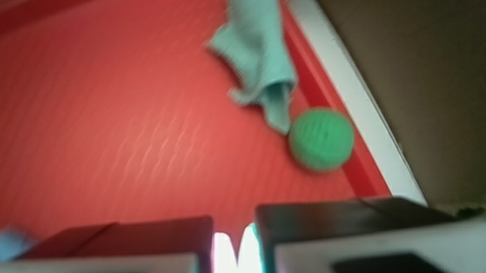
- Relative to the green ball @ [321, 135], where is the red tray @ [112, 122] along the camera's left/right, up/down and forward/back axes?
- left 13.3 centimeters, then up 0.8 centimeters, then forward 0.7 centimeters
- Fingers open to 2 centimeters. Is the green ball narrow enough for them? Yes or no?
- no
